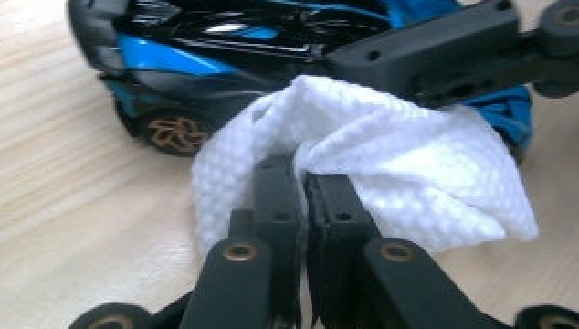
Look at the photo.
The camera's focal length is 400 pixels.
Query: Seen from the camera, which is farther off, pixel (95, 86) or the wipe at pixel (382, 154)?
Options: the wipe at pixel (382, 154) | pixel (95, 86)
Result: pixel (95, 86)
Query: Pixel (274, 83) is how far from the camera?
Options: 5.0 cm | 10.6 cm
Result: 10.6 cm
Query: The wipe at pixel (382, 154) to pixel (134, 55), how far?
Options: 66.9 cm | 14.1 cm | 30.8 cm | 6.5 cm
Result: 6.5 cm
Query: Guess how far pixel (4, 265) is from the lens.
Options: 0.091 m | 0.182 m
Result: 0.091 m
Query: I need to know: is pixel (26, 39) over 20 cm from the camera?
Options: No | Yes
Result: No
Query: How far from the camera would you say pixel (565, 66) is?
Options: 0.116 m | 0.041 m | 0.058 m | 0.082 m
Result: 0.082 m
